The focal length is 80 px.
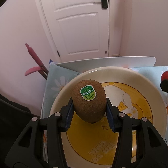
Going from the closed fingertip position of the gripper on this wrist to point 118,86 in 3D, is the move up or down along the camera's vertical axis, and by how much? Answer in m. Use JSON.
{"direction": "up", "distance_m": 0.021}

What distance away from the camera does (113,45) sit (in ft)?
3.27

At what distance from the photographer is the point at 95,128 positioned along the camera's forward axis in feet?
0.38

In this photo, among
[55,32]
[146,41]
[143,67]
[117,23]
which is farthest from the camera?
[55,32]

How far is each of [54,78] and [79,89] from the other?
67 millimetres

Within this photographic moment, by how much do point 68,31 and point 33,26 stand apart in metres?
0.45

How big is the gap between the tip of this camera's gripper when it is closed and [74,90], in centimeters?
3.9

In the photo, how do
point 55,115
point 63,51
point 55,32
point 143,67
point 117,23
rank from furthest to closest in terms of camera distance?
point 63,51
point 55,32
point 117,23
point 143,67
point 55,115

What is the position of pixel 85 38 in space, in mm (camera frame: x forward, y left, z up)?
(919, -14, 591)

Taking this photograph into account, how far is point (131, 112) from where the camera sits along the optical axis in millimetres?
118

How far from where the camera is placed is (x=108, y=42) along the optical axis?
3.151ft

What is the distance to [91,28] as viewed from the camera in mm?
794

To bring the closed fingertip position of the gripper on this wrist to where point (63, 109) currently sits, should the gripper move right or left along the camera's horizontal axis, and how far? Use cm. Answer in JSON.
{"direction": "left", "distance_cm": 3.5}

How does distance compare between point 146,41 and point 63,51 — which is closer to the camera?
point 146,41

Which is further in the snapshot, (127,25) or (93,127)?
(127,25)

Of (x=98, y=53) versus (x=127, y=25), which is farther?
(x=98, y=53)

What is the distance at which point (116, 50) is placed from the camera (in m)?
1.08

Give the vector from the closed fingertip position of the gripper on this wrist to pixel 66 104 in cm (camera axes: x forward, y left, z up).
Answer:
(0.1, 4.1, -0.9)

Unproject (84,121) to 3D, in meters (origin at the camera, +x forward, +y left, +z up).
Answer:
(0.126, 0.000, -0.065)

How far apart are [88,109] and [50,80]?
8.8cm

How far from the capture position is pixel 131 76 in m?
0.13

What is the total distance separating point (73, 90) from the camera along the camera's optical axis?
0.11m

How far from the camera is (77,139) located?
0.11m

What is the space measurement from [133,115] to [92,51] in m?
1.13

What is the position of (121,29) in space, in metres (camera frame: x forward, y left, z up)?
(0.761, -0.467, 0.698)

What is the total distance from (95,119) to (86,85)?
45 mm

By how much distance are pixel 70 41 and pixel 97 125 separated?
1.07 meters
